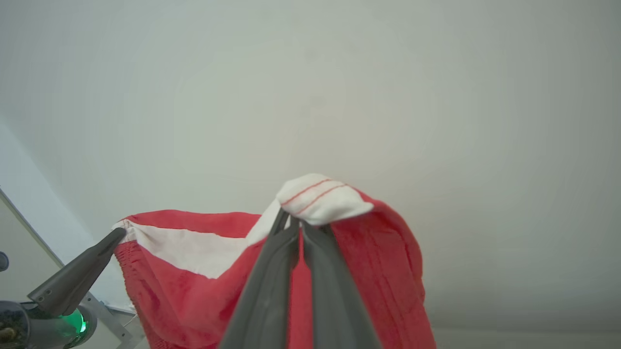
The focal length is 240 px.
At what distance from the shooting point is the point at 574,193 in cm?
30.7
